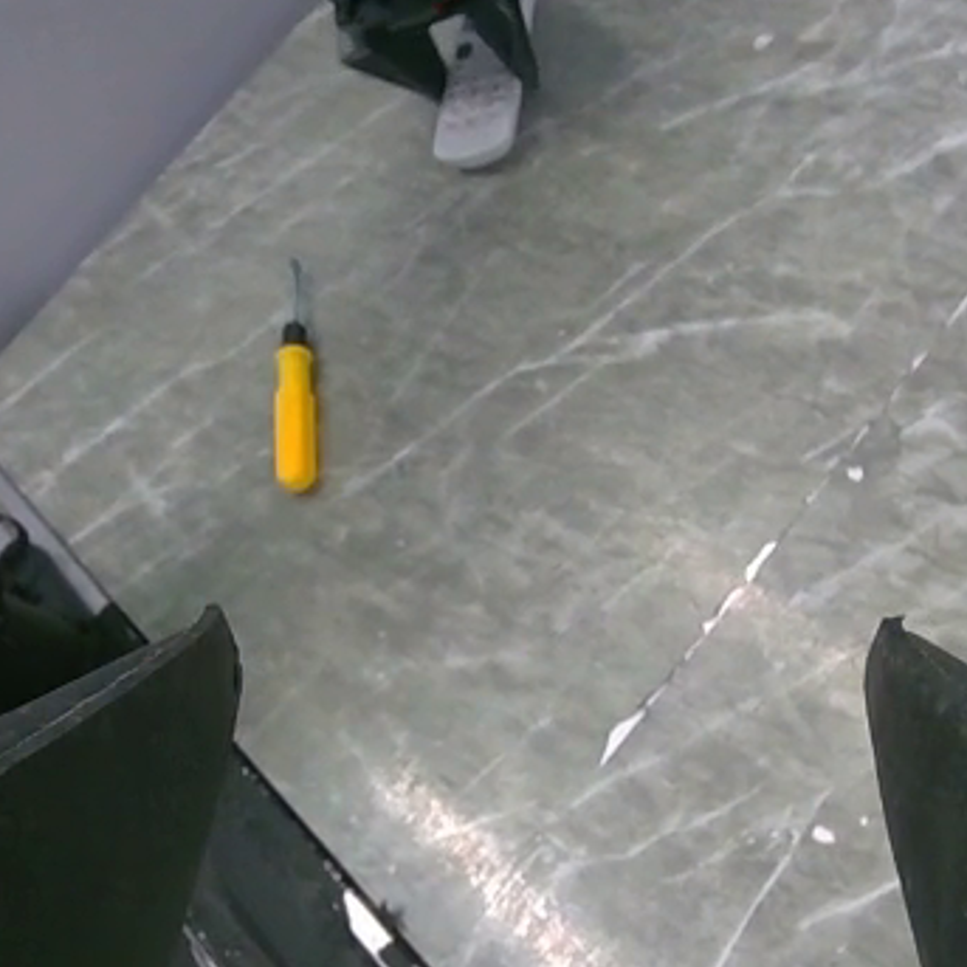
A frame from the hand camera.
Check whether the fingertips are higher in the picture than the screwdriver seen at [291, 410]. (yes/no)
No

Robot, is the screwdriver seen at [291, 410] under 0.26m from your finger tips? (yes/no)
No

